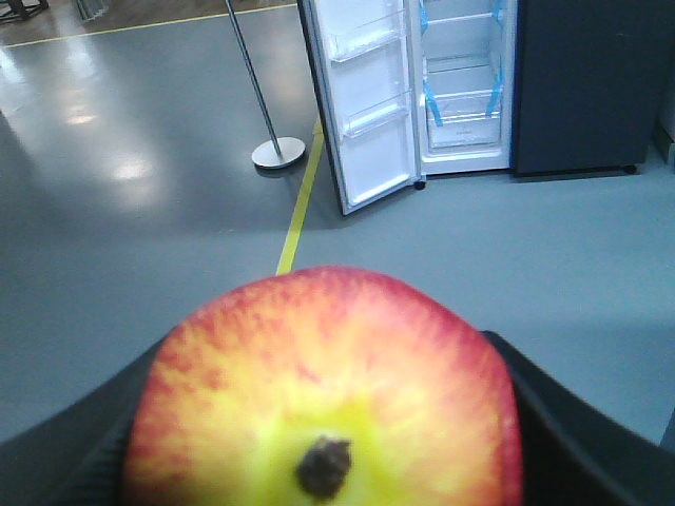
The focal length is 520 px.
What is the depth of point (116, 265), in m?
2.13
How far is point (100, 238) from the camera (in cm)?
230.7
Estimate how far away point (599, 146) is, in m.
1.95
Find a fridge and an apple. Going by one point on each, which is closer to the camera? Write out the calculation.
Fridge: pixel (413, 74), depth: about 185.5 cm
Apple: pixel (322, 385), depth: about 8.2 cm
Comparison: 8.2 < 185.5
Closer to the camera: apple
